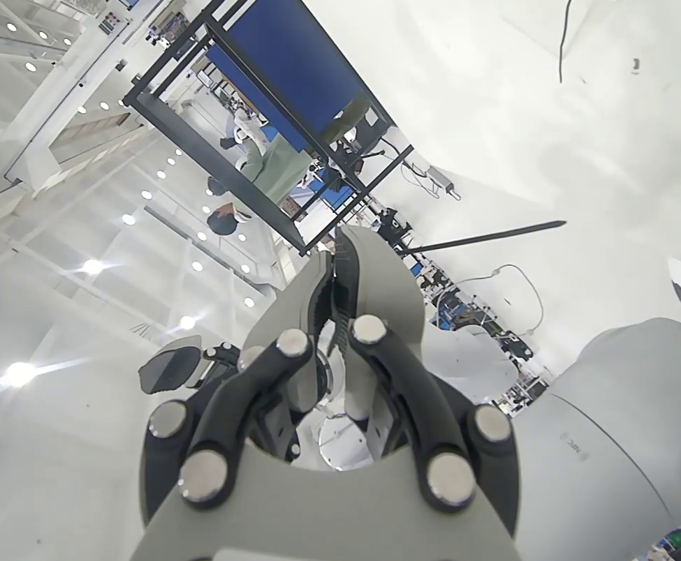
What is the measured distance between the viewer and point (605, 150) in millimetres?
267

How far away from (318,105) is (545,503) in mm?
1579

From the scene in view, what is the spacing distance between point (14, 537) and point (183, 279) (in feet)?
11.812

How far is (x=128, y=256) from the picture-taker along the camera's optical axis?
4.863 m

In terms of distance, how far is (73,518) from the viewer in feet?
10.079

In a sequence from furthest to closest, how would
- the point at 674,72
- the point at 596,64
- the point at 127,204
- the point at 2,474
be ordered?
the point at 127,204 > the point at 2,474 > the point at 596,64 > the point at 674,72

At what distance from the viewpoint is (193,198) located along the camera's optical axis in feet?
20.527

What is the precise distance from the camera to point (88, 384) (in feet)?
12.098

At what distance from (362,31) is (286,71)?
1.181m

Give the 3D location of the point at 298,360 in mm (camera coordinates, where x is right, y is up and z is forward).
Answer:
(-10, -20, 86)

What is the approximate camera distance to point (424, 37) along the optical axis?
0.329 m

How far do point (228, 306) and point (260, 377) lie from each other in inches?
238.51

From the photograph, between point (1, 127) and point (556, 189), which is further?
point (1, 127)

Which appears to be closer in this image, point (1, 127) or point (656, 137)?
point (656, 137)

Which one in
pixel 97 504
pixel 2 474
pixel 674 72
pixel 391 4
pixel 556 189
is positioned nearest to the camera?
pixel 674 72

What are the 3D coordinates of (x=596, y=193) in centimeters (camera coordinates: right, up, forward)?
(24.7, 8.4, 32.1)

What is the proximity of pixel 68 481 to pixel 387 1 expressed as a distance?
459.0 centimetres

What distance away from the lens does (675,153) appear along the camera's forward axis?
8.52 inches

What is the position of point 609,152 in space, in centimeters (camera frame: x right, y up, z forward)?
(21.8, 10.3, 26.5)

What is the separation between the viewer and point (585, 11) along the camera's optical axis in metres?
0.184

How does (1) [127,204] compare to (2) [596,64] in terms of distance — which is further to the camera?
(1) [127,204]

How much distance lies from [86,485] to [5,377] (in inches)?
54.30

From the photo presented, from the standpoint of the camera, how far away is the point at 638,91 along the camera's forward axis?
0.201 m
